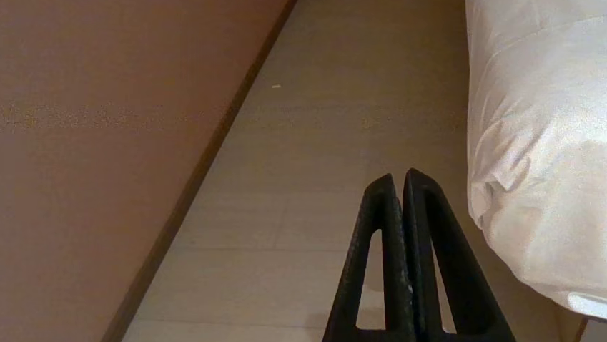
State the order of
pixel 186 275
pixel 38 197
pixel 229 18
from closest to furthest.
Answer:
1. pixel 38 197
2. pixel 186 275
3. pixel 229 18

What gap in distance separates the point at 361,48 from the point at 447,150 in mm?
602

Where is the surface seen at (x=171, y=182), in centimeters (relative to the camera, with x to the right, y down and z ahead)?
(-31.2, 2.9, 116.2)

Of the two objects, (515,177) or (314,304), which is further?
(314,304)

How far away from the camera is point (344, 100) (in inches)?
55.79

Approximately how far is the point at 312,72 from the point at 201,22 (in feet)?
1.300

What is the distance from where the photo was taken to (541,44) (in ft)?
1.598

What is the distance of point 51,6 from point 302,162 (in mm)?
625

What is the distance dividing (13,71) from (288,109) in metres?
0.771

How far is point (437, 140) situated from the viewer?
1.203 metres

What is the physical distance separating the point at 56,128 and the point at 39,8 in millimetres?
196

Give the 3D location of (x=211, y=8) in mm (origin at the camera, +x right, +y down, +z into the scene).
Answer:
(-252, -449, 1379)

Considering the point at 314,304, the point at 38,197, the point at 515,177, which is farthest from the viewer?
the point at 314,304

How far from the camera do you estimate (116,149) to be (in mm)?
988

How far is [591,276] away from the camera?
0.464 m

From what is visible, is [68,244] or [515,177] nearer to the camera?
[515,177]

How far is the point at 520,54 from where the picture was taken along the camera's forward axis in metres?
0.497

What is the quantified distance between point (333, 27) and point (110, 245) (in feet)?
3.827

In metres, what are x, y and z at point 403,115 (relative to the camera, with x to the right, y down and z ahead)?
(0.283, -0.155, 1.308)

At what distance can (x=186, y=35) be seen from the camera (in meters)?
1.253

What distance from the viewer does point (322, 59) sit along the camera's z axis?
1.621m

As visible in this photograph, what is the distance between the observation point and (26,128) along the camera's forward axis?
0.801m

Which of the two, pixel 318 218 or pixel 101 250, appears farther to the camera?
pixel 318 218
